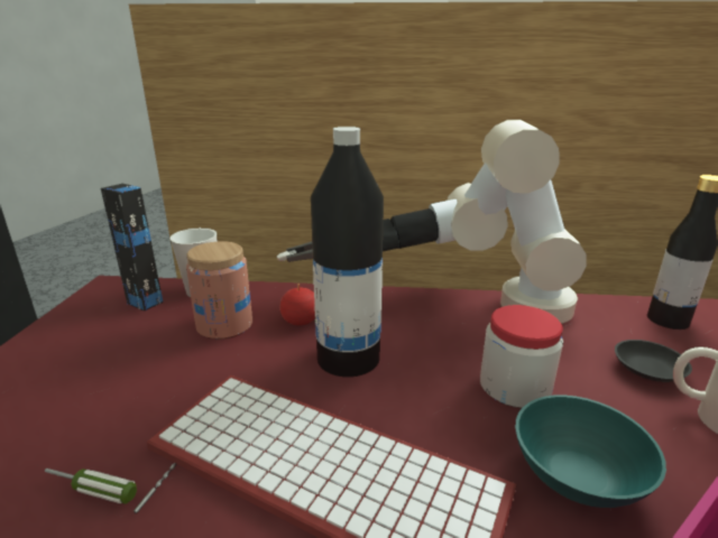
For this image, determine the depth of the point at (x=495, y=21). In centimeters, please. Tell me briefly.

The point at (x=495, y=21) is at a depth of 94.5 cm.

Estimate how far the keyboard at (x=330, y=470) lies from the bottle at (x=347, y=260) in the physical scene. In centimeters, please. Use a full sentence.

The 3D distance between the bottle at (x=347, y=260) and the keyboard at (x=330, y=470) comes to 22.6 cm.

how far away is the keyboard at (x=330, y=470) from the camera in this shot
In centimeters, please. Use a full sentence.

The estimated depth of the keyboard at (x=330, y=470) from the camera is 45.7 cm.

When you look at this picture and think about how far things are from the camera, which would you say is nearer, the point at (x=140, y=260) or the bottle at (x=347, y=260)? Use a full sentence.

From the camera's viewpoint, the closer of the point at (x=140, y=260) and the bottle at (x=347, y=260) is the bottle at (x=347, y=260).

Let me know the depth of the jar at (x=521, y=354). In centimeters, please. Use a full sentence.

Measured from the camera, the jar at (x=521, y=354) is 52.7 cm away.

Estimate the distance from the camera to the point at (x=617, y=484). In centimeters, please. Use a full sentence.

The distance between the lens and the point at (x=617, y=484) is 45.6 cm.

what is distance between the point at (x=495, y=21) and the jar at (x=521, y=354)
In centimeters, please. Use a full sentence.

The distance separating the point at (x=495, y=21) and the jar at (x=521, y=354) is roughly 73.5 cm.

